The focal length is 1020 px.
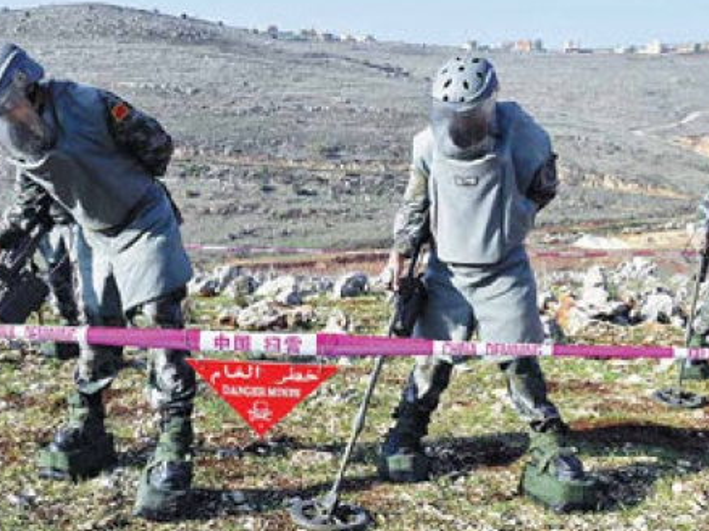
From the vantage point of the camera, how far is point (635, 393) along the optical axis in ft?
28.4

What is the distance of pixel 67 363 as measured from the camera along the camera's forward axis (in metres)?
9.13

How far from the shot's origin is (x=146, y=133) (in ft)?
18.4

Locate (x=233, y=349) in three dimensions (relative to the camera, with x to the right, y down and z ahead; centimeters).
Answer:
(-66, 46, 555)

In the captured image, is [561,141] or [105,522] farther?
[561,141]

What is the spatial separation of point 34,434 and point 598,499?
3865 millimetres

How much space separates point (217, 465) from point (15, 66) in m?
2.85

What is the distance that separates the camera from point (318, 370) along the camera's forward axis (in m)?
5.86

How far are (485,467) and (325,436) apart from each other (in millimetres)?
1226

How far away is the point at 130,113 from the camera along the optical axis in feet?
18.2

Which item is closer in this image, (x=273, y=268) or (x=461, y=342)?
(x=461, y=342)

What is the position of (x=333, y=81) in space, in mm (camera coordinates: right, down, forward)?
(-1353, -11842, 65206)

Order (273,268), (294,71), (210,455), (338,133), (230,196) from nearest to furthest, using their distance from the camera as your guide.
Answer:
(210,455) < (273,268) < (230,196) < (338,133) < (294,71)

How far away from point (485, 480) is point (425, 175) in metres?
1.96

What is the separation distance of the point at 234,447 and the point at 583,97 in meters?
74.3

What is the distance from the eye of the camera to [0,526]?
560cm

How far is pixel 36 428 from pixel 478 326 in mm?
3377

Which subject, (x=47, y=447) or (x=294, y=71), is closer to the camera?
(x=47, y=447)

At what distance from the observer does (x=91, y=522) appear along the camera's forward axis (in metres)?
5.68

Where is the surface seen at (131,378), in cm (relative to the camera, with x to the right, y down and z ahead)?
(-192, 97, 866)

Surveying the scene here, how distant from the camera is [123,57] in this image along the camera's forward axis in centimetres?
6134

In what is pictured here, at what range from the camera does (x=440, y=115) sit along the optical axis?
566 centimetres

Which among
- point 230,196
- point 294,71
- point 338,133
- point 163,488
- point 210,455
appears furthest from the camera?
point 294,71
